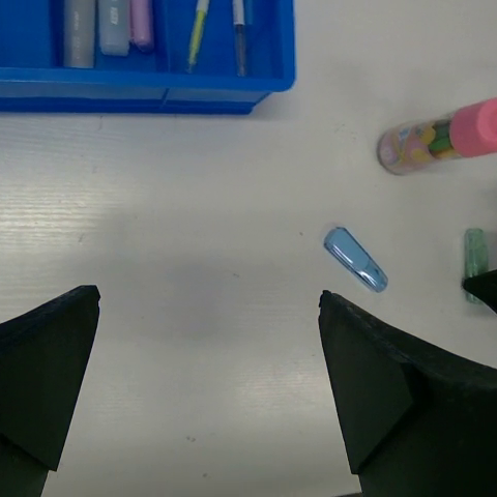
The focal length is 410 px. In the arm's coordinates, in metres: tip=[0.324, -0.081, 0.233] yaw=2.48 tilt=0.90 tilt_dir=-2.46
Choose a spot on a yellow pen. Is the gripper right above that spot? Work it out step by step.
Yellow pen: pixel (198, 35)
Going straight down, the gripper lands at: (147, 267)
Error right in the image ≈ 0.041 m
Error up in the image ≈ 0.204 m
Image right, in the arm's axes = (cos(yaw), sin(yaw)) = (cos(2.48), sin(2.48)) = (-0.789, 0.614)
Image up, in the arm's axes = (-sin(yaw), cos(yaw)) = (-0.614, -0.789)
Move = error right * image right + error up * image up = 0.041 * (-0.789, 0.614) + 0.204 * (-0.614, -0.789) = (-0.158, -0.136) m
Target = tip + move = (0.324, -0.081) + (-0.158, -0.136) = (0.166, -0.217) m
Distance to move = sqrt((-0.158)^2 + (-0.136)^2) = 0.208 m
Lined up (within 0.02 m)? 0.208 >= 0.02, so no
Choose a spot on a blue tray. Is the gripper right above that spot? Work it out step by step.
Blue tray: pixel (21, 83)
Going straight down, the gripper lands at: (147, 267)
Error right in the image ≈ -0.088 m
Error up in the image ≈ 0.121 m
Image right, in the arm's axes = (cos(yaw), sin(yaw)) = (cos(2.48), sin(2.48)) = (-0.789, 0.614)
Image up, in the arm's axes = (-sin(yaw), cos(yaw)) = (-0.614, -0.789)
Move = error right * image right + error up * image up = -0.088 * (-0.789, 0.614) + 0.121 * (-0.614, -0.789) = (-0.005, -0.150) m
Target = tip + move = (0.324, -0.081) + (-0.005, -0.150) = (0.319, -0.231) m
Distance to move = sqrt((-0.005)^2 + (-0.150)^2) = 0.150 m
Lined up (within 0.02 m)? 0.150 >= 0.02, so no
